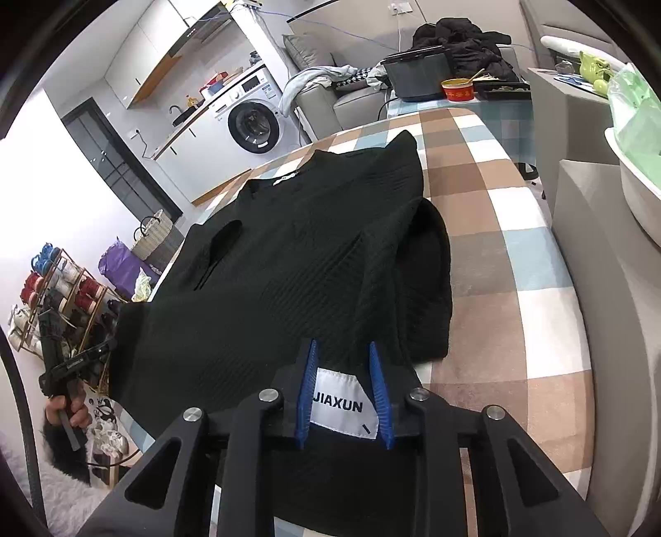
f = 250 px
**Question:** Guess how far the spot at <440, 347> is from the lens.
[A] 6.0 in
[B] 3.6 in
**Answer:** [A] 6.0 in

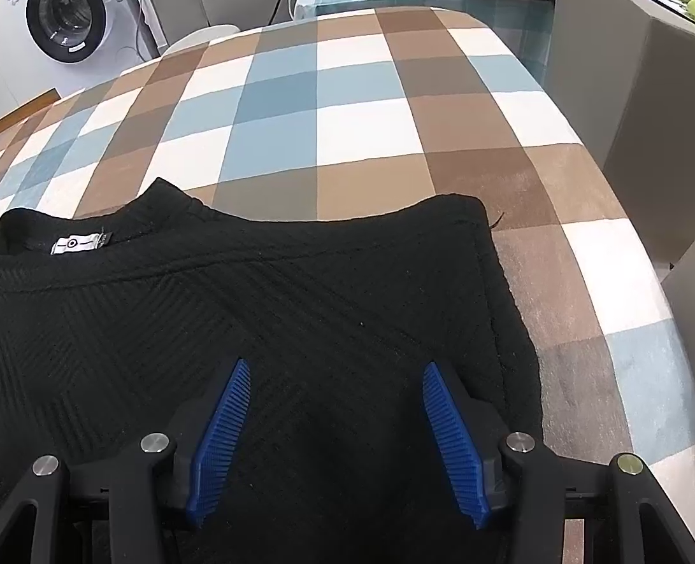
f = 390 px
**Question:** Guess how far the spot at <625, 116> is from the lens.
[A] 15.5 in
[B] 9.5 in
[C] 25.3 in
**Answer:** [A] 15.5 in

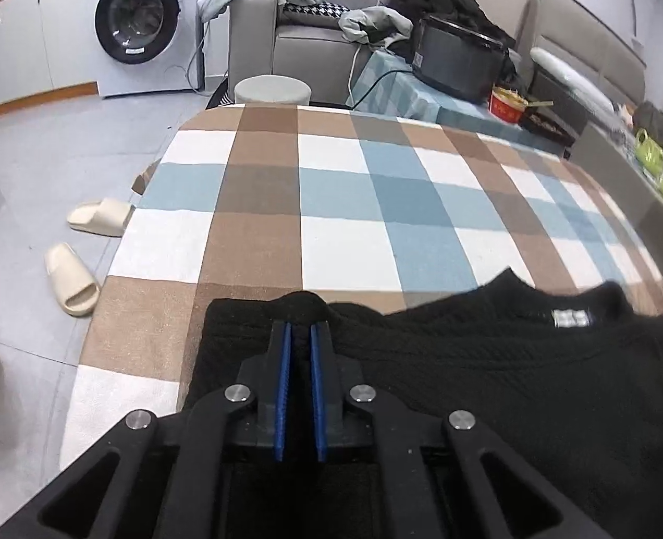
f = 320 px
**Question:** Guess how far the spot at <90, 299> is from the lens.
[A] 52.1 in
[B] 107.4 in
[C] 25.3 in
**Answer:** [C] 25.3 in

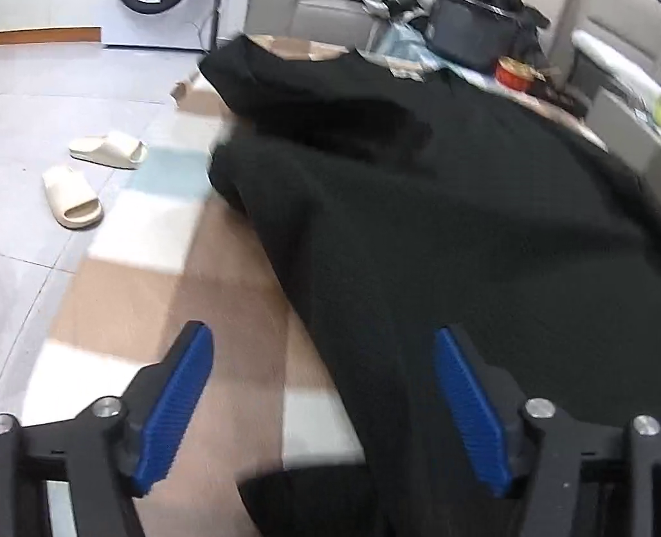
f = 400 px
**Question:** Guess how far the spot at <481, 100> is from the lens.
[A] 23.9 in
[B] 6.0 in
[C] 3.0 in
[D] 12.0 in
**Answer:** [A] 23.9 in

